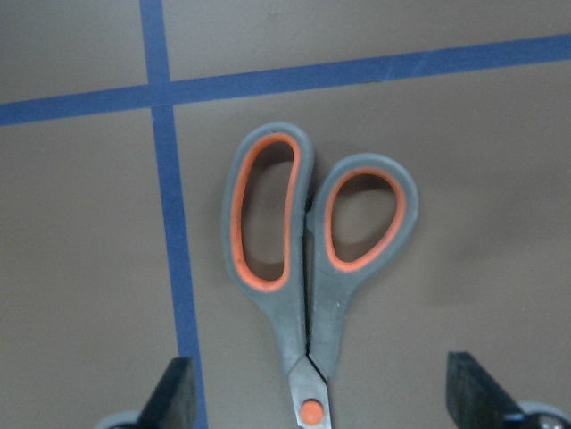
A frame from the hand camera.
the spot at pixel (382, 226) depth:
17.4 centimeters.
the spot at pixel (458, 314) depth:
17.2 centimeters.
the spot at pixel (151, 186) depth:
18.4 centimeters.
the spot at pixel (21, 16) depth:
18.6 centimeters.
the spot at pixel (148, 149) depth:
18.3 centimeters.
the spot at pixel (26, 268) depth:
19.3 centimeters.
